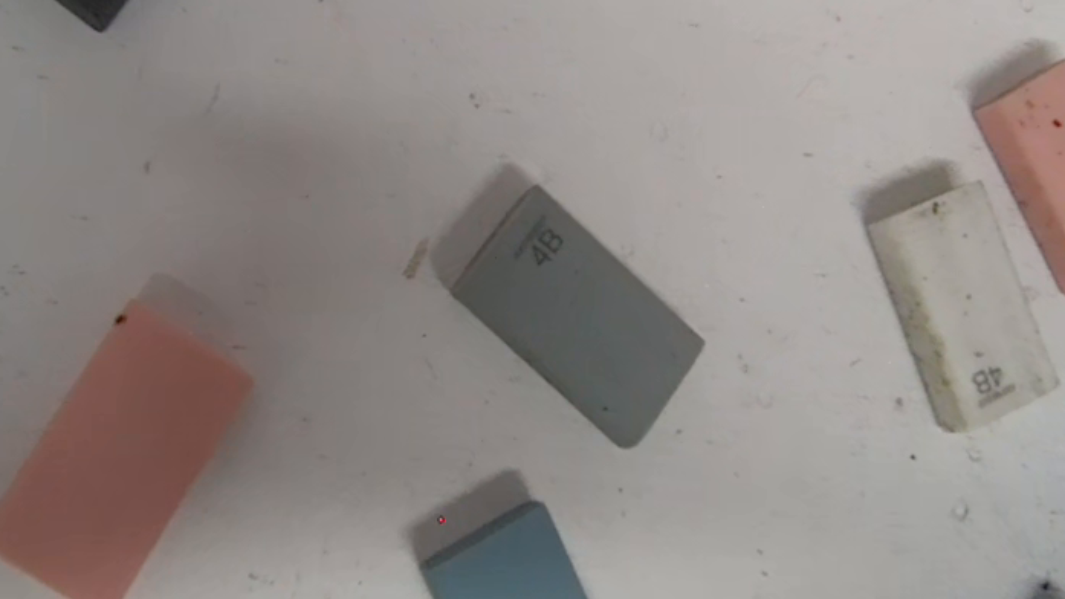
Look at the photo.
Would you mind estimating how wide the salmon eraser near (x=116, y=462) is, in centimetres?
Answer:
2.4 centimetres.
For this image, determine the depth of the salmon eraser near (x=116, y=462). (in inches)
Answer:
6.7 inches.
